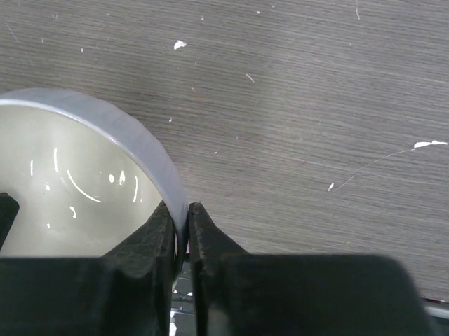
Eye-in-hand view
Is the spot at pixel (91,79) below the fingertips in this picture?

no

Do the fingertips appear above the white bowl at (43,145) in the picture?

no

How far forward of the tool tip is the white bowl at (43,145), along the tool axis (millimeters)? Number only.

23

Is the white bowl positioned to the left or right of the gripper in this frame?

left

